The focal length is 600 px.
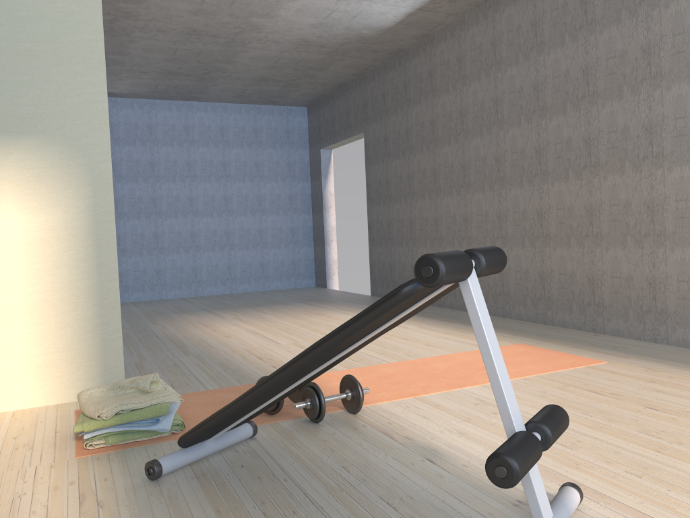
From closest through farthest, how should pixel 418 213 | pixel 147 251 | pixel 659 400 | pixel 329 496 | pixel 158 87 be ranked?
pixel 329 496 < pixel 659 400 < pixel 418 213 < pixel 158 87 < pixel 147 251

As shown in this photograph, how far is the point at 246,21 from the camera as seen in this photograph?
5.44m

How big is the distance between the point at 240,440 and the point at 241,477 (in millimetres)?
326

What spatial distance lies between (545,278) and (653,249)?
1008mm

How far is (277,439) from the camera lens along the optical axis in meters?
2.38

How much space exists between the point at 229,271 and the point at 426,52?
4.30 metres

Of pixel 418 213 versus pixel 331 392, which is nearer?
pixel 331 392

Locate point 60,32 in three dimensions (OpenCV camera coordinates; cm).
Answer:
(-144, -115, 303)

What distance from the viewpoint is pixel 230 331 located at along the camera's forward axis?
519cm

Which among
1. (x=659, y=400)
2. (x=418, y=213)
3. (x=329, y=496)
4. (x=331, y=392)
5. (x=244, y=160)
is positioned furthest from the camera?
(x=244, y=160)

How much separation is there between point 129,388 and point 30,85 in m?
1.61

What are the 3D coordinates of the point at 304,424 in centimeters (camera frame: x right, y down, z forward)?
(-17, 71, 255)

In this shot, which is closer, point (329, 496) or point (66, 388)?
point (329, 496)

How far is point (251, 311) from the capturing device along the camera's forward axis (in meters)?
6.55

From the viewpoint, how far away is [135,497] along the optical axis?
1.90 meters

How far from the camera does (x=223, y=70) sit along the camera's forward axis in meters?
6.98

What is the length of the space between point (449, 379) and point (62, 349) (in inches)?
79.4

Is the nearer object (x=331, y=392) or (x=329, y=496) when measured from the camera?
(x=329, y=496)

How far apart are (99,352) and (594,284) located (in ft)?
10.9

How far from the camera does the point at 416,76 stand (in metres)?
6.32

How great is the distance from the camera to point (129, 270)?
815 cm

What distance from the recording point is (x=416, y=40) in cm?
621

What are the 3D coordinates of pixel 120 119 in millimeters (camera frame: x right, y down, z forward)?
(-3028, -1881, 8076)
